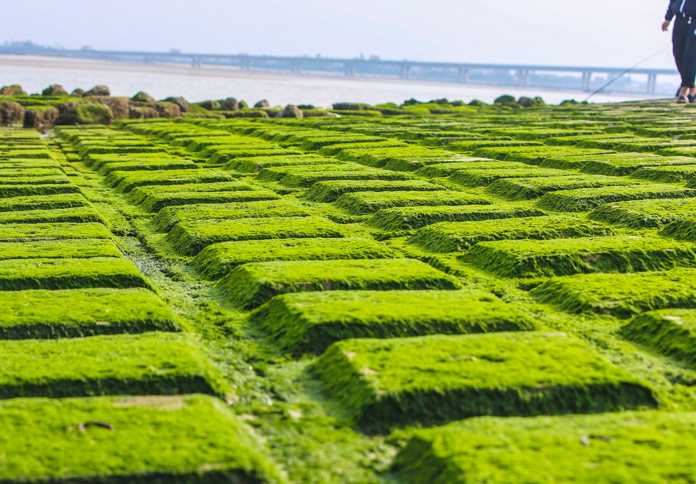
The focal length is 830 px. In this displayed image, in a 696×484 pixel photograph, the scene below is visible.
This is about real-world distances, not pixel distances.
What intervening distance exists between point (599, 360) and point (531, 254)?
160cm

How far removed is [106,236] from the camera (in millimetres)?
5366

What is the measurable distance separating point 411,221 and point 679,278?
6.88 ft

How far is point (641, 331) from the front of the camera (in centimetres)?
350

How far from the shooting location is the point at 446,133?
38.3ft

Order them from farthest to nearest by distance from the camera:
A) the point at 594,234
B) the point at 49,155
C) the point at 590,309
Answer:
the point at 49,155 → the point at 594,234 → the point at 590,309

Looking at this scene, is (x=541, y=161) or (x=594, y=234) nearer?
(x=594, y=234)

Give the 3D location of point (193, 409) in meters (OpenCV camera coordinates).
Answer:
(-0.48, 0.53, 2.63)

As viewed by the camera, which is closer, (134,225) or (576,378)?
(576,378)

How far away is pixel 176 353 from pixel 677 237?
11.4 ft

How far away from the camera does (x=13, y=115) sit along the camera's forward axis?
18747 millimetres

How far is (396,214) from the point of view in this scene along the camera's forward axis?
595 centimetres

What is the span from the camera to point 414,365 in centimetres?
296

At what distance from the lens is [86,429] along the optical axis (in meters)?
2.49

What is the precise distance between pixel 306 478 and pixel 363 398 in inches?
17.8

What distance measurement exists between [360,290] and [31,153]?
7.82m

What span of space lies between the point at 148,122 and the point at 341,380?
47.6ft

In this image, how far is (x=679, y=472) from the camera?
2231mm

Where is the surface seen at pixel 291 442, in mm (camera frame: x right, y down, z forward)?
(-178, 628, 2627)

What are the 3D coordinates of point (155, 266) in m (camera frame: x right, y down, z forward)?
(-1.14, 0.14, 4.98)

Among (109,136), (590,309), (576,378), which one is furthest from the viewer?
(109,136)

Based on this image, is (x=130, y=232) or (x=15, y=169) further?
(x=15, y=169)

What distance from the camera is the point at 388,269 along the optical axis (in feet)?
14.1
